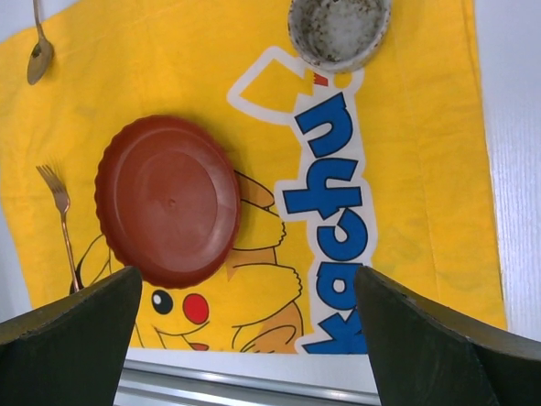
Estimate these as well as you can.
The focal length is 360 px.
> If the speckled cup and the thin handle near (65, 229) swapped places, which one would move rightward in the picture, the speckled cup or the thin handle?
the thin handle
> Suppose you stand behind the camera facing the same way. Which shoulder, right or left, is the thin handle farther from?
right
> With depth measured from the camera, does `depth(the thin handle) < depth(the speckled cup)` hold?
no
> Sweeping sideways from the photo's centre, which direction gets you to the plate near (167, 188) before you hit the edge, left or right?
left
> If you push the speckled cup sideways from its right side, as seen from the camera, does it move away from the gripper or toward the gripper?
toward the gripper
